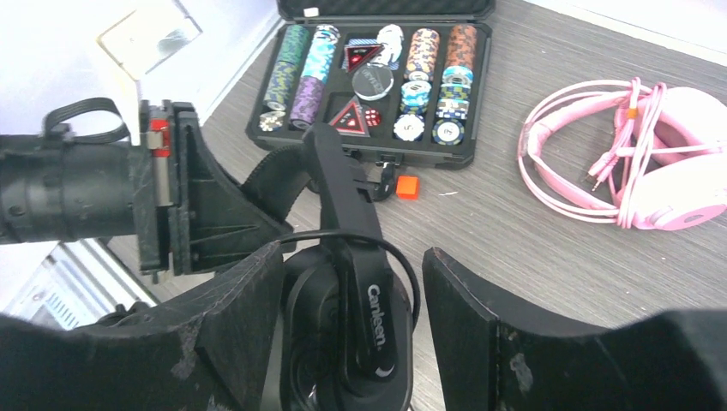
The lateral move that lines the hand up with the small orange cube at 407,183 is 2.7 inches right.
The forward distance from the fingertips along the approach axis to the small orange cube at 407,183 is 10.5 inches.
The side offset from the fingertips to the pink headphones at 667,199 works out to 12.2 inches right.
